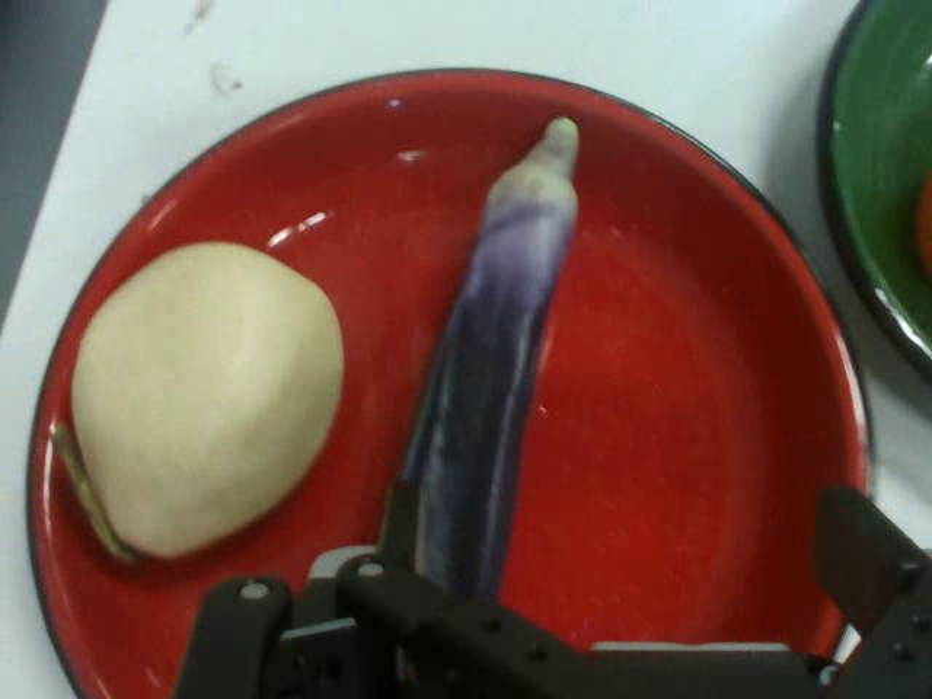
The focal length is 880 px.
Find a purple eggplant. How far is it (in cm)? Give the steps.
Position in the image: (463, 452)
Endpoints: (440, 343), (536, 363)
Apparent span = √((536 − 440)² + (363 − 343)²) = 98 px
True span ≈ 2.9 cm
Depth = focal length × true span / apparent span = 880 × 2.9 / 98 = 26.0 cm
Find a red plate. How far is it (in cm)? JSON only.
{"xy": [701, 408], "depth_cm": 28.0}
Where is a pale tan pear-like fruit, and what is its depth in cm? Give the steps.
Position in the image: (208, 379)
Endpoints: (80, 452), (338, 323)
Apparent span = √((338 − 80)² + (452 − 323)²) = 288 px
True span ≈ 7.8 cm
Depth = focal length × true span / apparent span = 880 × 7.8 / 288 = 23.8 cm
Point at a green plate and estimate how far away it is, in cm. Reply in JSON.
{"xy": [875, 112], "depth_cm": 29.6}
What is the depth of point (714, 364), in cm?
28.2
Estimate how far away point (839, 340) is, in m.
0.252
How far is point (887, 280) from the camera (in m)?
0.264
